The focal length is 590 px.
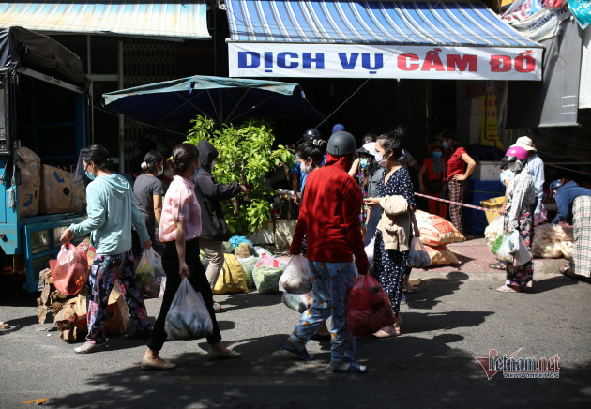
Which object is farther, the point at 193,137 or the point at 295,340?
the point at 193,137

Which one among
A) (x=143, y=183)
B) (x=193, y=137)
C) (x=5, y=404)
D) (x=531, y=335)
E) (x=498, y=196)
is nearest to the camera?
(x=5, y=404)

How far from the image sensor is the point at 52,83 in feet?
23.6

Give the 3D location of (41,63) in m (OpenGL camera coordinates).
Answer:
(-2.92, 1.63, -6.75)

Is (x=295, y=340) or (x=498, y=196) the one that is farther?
(x=498, y=196)

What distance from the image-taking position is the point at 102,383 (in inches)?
171

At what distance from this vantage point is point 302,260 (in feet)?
15.6

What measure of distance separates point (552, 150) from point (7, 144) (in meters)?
9.40

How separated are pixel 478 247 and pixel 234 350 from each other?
5.89 metres

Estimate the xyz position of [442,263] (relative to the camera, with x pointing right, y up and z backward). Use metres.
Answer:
(2.13, -0.85, -8.50)

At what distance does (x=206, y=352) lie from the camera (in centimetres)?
505

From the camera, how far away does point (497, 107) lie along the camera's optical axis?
11.3 m

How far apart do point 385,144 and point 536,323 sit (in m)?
2.38

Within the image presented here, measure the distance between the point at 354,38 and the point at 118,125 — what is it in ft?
16.4

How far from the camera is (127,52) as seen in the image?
1152 cm

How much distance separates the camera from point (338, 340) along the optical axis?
4434 mm

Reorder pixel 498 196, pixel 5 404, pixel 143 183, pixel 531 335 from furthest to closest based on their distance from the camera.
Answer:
pixel 498 196
pixel 143 183
pixel 531 335
pixel 5 404

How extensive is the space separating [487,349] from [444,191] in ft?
20.0

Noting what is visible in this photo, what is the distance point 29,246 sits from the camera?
6.17 metres

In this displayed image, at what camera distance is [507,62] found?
9602 millimetres

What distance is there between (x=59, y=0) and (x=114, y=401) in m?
9.20

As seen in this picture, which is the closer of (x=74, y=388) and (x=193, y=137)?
(x=74, y=388)

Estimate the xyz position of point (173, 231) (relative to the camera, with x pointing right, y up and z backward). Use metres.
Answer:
(-0.95, -0.21, -4.52)
